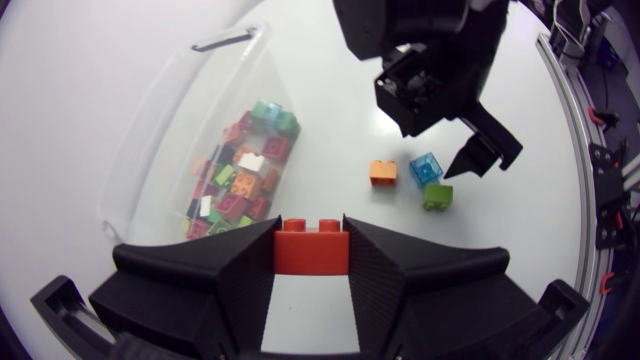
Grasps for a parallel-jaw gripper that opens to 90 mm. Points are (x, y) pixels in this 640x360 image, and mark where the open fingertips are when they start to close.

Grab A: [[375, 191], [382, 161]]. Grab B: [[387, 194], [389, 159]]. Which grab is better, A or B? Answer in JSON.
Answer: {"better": "B", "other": "blocked"}

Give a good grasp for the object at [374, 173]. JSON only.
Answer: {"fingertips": [[385, 201], [388, 153]]}

